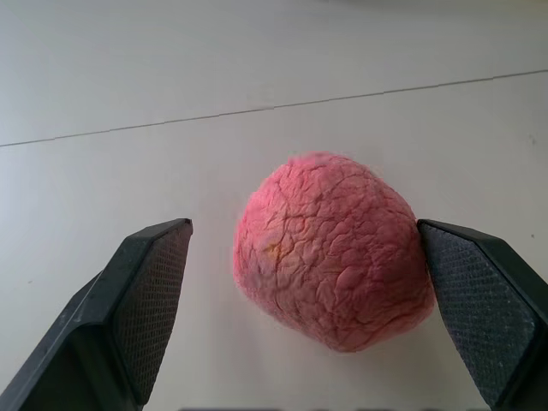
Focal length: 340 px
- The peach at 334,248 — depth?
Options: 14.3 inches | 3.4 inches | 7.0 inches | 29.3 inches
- 3.4 inches
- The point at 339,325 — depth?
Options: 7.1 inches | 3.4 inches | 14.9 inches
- 3.4 inches
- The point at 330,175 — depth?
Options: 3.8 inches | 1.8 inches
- 3.8 inches
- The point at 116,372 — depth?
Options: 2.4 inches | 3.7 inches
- 2.4 inches
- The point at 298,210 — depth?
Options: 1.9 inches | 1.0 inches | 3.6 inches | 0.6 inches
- 3.6 inches
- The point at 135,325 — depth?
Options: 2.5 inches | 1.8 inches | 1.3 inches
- 2.5 inches
